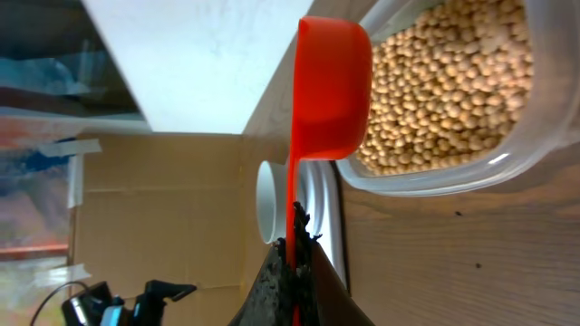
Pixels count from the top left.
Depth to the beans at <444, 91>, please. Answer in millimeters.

167 millimeters

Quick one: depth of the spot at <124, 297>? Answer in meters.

1.028 meters

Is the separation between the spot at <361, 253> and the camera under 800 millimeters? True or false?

true

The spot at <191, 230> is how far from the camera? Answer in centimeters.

112.5 centimeters

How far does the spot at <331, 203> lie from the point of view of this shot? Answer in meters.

0.376 meters

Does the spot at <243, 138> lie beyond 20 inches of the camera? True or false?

true

